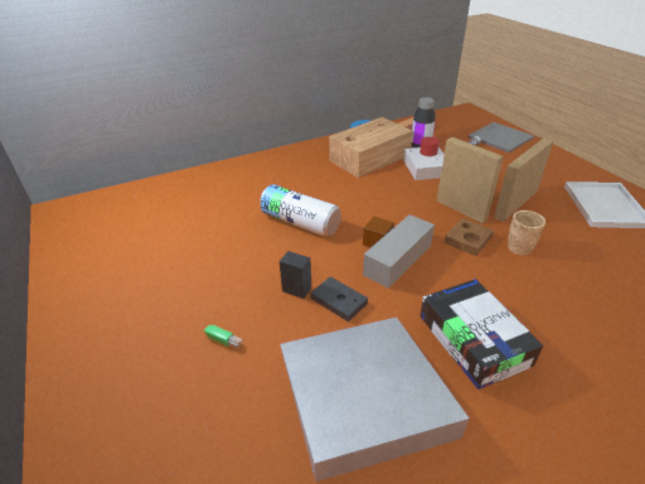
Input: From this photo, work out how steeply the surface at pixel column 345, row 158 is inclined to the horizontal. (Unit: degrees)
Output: 90°
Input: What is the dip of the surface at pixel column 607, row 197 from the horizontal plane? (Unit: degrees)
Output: 0°
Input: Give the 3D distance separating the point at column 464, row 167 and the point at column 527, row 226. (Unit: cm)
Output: 14 cm
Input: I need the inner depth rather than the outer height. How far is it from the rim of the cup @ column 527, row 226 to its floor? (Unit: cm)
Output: 5 cm
